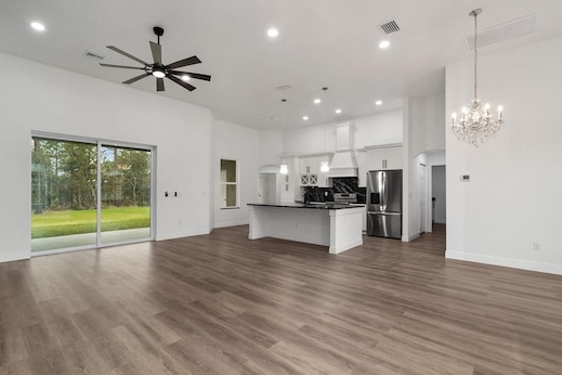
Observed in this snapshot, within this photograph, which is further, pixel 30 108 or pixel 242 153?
pixel 242 153

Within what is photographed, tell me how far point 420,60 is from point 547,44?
1730 mm

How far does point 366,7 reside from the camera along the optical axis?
343 cm

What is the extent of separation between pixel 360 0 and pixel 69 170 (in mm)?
5914

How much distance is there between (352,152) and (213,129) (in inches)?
173

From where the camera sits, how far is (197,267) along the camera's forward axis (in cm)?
438

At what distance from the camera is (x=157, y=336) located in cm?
230

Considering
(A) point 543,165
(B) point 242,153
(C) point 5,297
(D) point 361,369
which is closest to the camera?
(D) point 361,369

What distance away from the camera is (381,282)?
3.79 meters

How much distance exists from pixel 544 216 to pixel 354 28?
4.06 meters

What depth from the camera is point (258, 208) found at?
705 centimetres

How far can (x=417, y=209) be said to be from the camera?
779 cm

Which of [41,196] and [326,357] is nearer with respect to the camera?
[326,357]

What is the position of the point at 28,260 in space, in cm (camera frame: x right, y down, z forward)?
(-438, 127, 460)

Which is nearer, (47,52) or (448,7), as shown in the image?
(448,7)

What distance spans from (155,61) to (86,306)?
2.97 meters

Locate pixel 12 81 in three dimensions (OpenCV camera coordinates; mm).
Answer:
(-4612, -1808, 4595)

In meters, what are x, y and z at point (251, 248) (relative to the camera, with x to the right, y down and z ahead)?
(-0.63, 1.30, 5.79)

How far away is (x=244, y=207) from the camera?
9.79 meters

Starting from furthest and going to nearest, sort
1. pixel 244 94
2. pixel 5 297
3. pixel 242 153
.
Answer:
pixel 242 153 → pixel 244 94 → pixel 5 297

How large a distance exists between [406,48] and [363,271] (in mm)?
3587

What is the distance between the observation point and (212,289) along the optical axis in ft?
11.2

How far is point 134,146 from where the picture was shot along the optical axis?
20.7 ft
